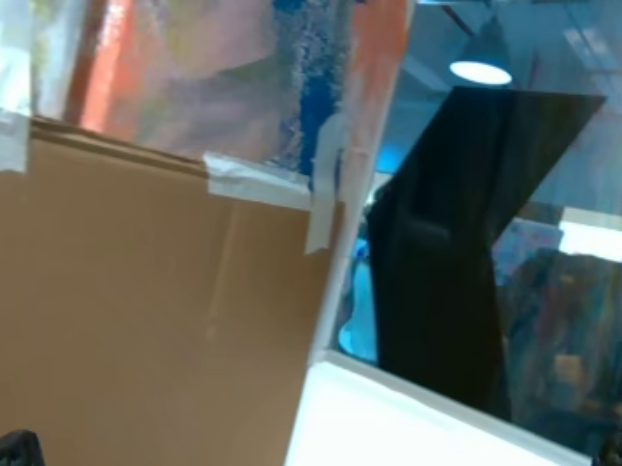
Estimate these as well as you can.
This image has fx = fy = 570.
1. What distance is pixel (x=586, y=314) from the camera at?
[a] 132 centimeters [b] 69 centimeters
b
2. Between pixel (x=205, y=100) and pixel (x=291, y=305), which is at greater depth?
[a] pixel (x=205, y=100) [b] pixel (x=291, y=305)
b
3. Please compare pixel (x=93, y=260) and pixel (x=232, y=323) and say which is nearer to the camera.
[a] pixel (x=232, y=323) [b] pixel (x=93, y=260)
b
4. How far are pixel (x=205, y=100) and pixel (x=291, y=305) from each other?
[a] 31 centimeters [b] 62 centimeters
a
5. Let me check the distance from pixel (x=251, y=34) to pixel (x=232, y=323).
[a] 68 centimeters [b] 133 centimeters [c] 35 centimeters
c
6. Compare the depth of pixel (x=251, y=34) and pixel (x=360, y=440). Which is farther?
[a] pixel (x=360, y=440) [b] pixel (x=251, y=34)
a
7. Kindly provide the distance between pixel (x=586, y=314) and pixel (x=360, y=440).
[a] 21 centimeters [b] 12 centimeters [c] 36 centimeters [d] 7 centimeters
c
